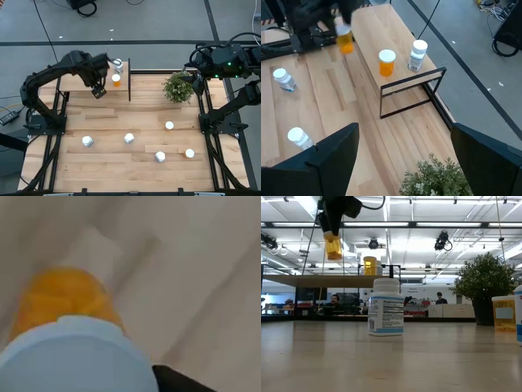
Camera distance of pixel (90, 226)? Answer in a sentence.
I'd say 34.3cm.
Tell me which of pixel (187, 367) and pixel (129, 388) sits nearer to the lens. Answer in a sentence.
Pixel (129, 388) is closest.
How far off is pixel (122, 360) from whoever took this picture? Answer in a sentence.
I'd estimate 9.3cm.
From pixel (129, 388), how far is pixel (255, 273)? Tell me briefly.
31.5cm
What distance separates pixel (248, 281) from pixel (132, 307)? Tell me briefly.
approx 10.9cm
